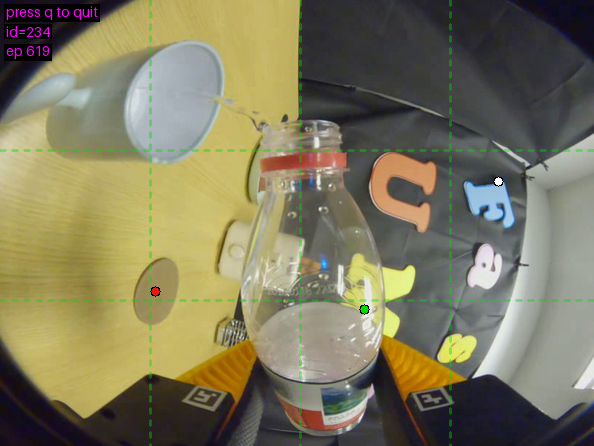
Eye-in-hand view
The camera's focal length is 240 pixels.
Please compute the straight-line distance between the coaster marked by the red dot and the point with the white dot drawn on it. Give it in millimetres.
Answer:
1577 millimetres.
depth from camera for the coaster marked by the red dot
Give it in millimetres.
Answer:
272 millimetres.
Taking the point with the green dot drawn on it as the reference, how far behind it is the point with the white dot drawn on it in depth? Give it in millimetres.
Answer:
919 millimetres.
